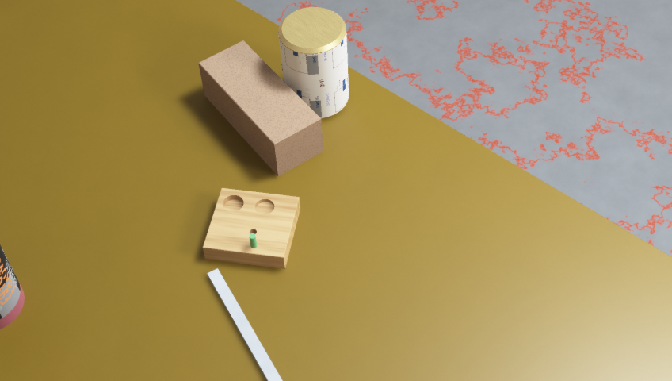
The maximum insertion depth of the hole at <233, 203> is 0.7 cm.
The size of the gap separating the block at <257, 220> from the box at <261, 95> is 3.9 cm.
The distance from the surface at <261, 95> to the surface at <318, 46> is 8.8 cm.
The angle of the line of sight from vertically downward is 39°.
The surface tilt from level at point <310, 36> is 0°.
